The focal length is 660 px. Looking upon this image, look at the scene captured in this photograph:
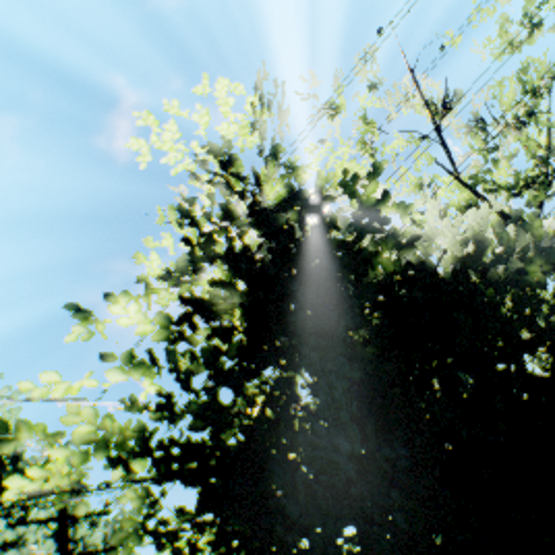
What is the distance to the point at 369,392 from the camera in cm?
403

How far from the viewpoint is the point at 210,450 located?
4291 mm

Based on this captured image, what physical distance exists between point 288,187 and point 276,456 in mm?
2200

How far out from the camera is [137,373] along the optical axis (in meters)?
4.39

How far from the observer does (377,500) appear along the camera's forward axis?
2.78m

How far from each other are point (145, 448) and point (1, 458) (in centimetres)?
3245

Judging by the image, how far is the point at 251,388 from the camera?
4.38 m

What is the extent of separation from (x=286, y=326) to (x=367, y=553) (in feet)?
4.89

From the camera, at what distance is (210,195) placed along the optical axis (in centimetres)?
430

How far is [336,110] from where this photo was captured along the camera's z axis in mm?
20577

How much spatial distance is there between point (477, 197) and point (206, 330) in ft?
56.9

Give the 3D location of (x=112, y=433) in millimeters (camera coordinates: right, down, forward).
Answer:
(-862, 837, 4050)

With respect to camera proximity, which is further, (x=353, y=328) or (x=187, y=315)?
(x=187, y=315)

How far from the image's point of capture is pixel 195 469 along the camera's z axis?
3.56 m

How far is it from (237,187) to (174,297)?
0.82 m

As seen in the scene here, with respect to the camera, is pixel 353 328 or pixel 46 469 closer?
pixel 353 328

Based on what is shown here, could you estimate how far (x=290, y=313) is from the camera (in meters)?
4.12

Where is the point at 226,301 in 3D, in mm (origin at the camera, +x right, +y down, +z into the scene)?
(-278, 127, 4200)

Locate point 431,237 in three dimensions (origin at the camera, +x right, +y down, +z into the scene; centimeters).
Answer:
(106, -28, 444)

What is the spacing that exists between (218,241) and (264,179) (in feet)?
1.74
